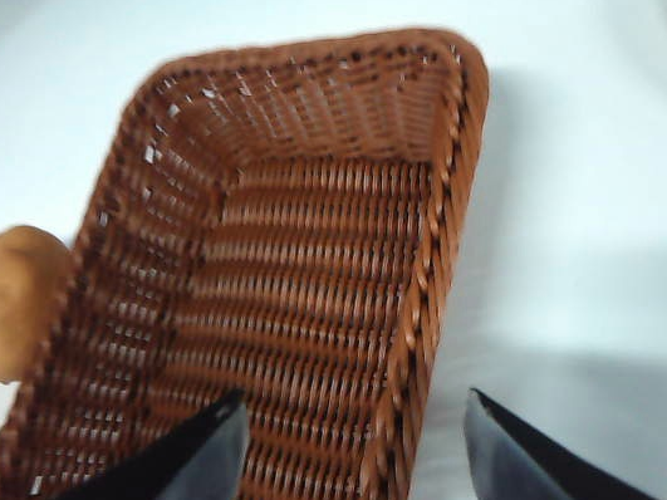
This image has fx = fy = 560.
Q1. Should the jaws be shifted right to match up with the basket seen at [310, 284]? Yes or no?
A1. No

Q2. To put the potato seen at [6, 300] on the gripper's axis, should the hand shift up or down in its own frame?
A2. The gripper should go down.

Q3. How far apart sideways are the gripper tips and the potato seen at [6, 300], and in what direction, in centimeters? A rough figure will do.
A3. Should be 18cm to the left.

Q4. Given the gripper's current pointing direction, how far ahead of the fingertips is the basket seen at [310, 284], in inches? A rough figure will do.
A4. 6in or so.

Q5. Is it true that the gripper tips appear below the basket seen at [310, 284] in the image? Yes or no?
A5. Yes.

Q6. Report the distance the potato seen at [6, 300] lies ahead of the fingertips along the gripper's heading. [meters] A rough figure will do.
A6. Roughly 0.16m.

